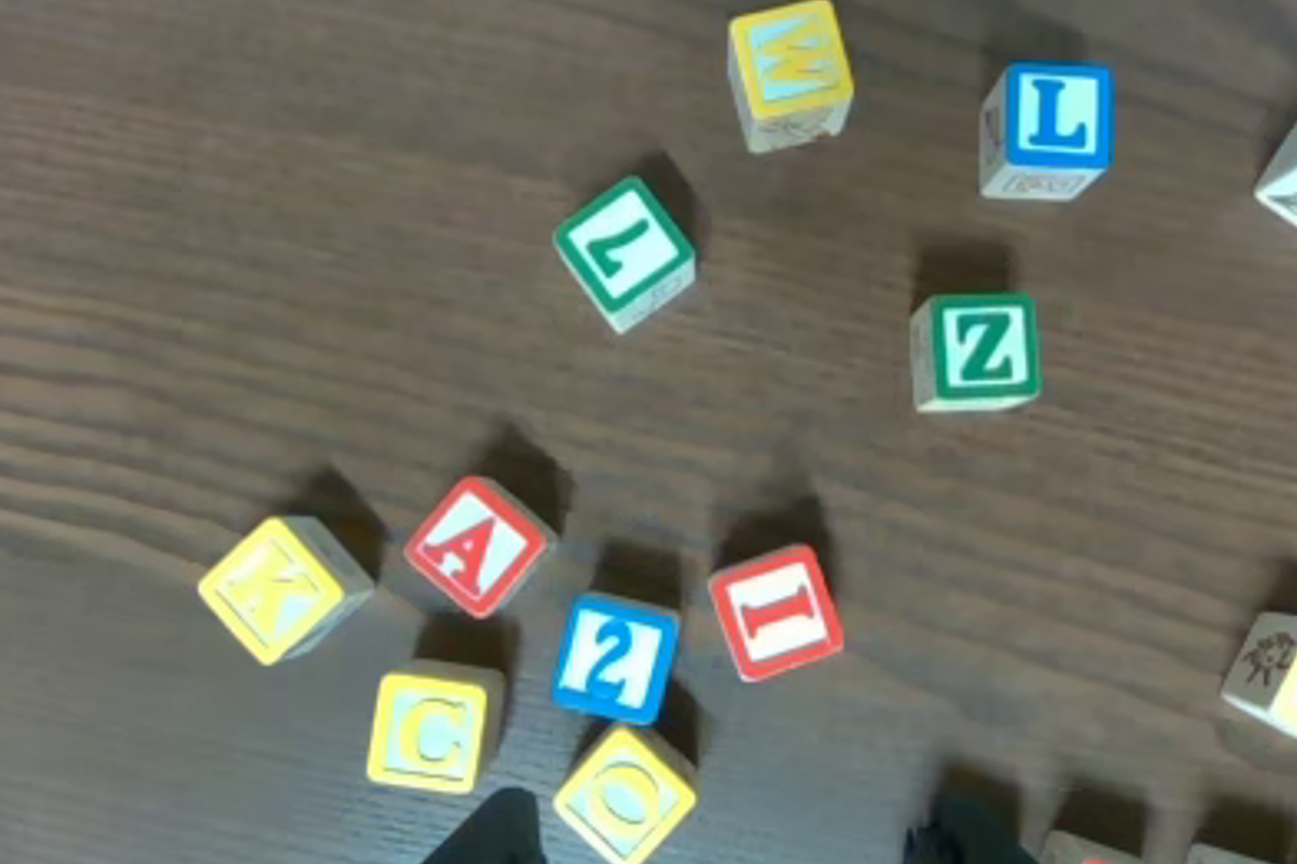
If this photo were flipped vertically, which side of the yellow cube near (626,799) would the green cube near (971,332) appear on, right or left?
right
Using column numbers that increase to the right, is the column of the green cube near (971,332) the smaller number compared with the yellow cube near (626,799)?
no
